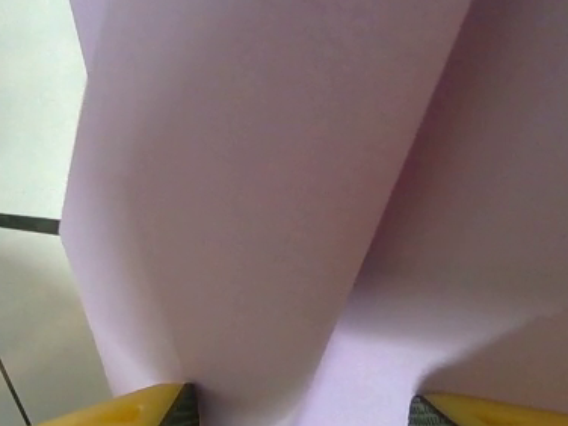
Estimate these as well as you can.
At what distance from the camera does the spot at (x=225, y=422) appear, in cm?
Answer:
That's 11.3 centimeters.
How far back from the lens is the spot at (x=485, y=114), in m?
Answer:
The camera is 0.065 meters from the spot at (x=485, y=114).
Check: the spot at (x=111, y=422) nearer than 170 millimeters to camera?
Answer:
yes
